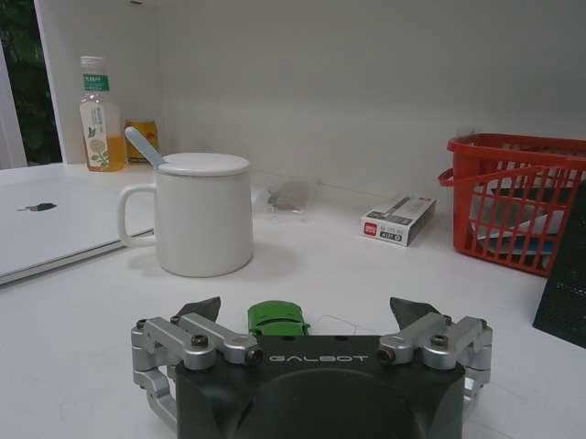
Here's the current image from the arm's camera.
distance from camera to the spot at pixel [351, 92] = 58.1 cm
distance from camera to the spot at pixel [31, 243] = 34.5 cm
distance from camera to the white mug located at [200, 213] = 29.7 cm
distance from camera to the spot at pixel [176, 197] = 29.3 cm
